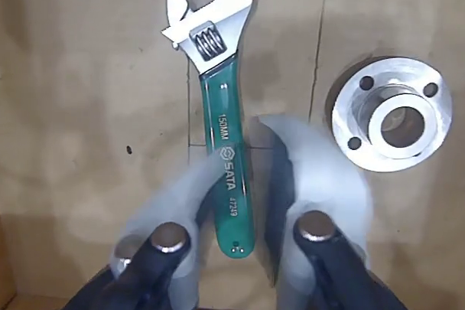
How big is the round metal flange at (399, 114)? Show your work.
True span ≈ 5.9 cm
Opposite edges: (332, 114), (451, 114)
Span in pixels = 451 - 332 = 119 px
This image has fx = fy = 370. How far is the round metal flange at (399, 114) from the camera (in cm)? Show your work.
Distance = focal length × true span / span in pixels = 370 × 5.9 / 119 = 18.3 cm
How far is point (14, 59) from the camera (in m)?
0.18
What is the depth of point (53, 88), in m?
0.19
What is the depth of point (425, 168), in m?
0.20
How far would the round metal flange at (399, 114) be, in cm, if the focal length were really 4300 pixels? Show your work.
Distance = focal length × true span / span in pixels = 4300 × 5.9 / 119 = 213.2 cm
